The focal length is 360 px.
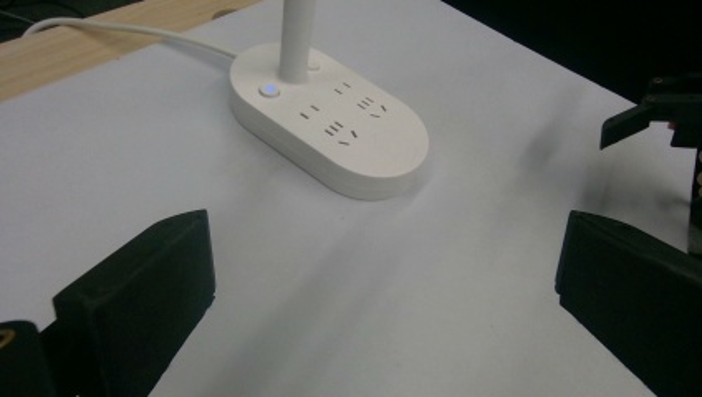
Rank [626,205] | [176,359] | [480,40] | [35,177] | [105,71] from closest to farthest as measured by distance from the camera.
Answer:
1. [176,359]
2. [35,177]
3. [105,71]
4. [626,205]
5. [480,40]

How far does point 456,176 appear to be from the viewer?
1.037 feet

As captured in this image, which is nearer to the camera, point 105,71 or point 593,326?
point 593,326

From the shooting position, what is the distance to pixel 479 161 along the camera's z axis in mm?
332

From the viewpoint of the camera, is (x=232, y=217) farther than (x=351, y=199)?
No

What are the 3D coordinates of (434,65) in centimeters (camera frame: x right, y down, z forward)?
(9.5, -15.2, 40.8)

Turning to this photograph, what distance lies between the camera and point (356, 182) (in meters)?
0.261

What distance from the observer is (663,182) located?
0.373m

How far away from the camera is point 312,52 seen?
0.325m

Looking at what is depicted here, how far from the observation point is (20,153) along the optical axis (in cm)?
24.3

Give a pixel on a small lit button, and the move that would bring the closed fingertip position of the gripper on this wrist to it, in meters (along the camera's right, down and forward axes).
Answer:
[269, 91], offset (-0.073, -0.091, 0.166)

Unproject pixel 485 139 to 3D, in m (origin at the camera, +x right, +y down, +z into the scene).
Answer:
(0.132, -0.058, 0.353)

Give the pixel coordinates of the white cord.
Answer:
(125, 27)

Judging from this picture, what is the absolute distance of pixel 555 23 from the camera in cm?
52.6

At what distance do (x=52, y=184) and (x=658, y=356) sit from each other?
30.7cm

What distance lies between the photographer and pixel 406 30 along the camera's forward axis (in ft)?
1.441

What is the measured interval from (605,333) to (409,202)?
8.44 inches

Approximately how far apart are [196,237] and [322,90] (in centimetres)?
23.9
